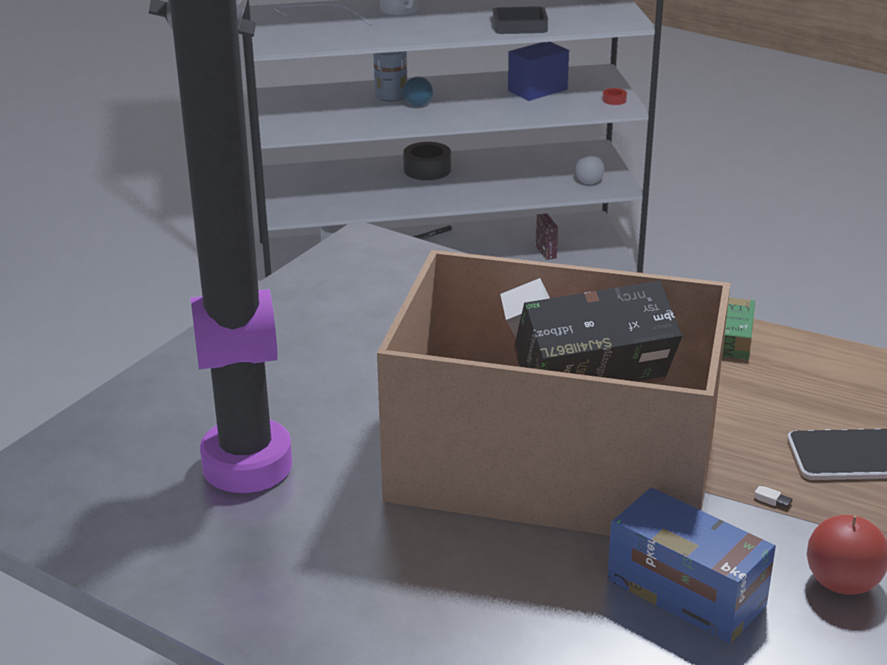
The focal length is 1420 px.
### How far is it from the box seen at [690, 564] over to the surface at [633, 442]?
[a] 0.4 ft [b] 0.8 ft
[a]

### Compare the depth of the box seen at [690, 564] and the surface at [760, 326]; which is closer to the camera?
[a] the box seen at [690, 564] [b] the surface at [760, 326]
[a]

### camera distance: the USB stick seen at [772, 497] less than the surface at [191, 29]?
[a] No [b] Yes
[a]

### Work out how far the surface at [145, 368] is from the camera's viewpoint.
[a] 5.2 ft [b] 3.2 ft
[a]

